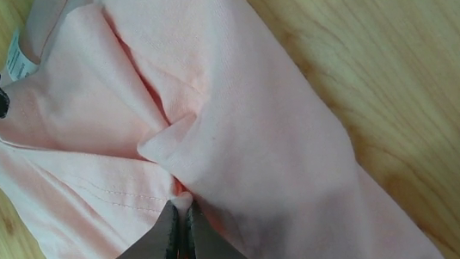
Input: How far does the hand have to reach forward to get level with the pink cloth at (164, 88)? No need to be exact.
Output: 3 cm.
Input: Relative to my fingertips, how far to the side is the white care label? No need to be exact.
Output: Left by 11 cm.
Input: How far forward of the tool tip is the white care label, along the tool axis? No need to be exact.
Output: 11 cm.
